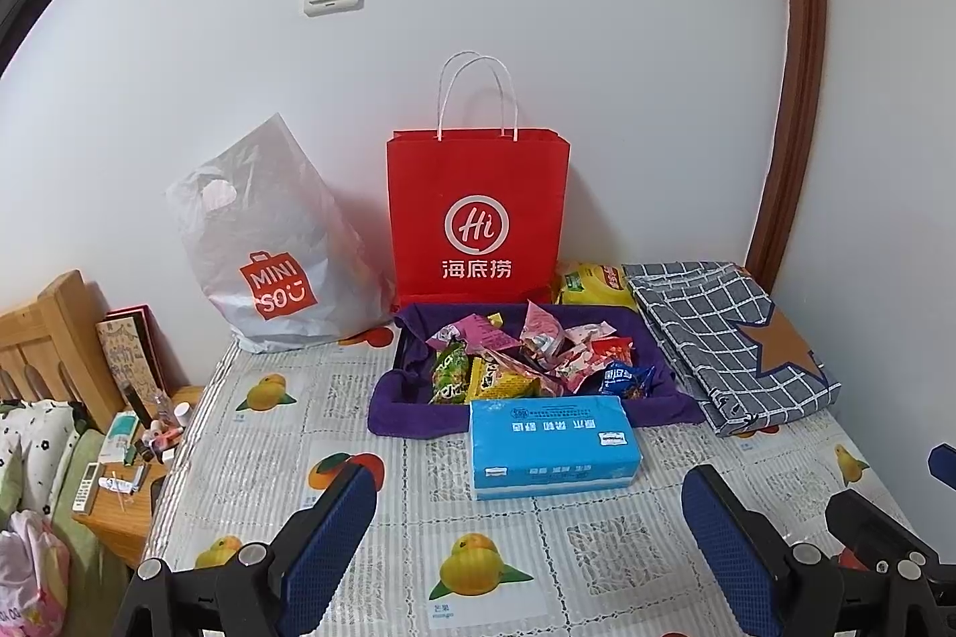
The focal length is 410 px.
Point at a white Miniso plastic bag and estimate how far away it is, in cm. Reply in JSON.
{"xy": [273, 253], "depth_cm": 42.7}
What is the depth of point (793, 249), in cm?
68.1
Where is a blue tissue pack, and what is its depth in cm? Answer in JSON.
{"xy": [534, 447], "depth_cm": 36.0}
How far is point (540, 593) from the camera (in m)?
0.30
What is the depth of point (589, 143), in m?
0.59
